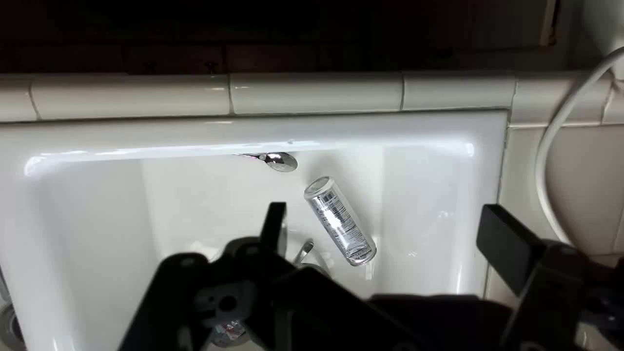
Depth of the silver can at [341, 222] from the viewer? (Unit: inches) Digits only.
20.8
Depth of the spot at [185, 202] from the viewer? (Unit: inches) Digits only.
20.3
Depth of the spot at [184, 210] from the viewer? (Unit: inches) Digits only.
20.5
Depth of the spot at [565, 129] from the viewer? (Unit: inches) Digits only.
14.1
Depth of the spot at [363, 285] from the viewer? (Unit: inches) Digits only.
23.7
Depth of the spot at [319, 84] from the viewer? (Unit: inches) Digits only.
11.5
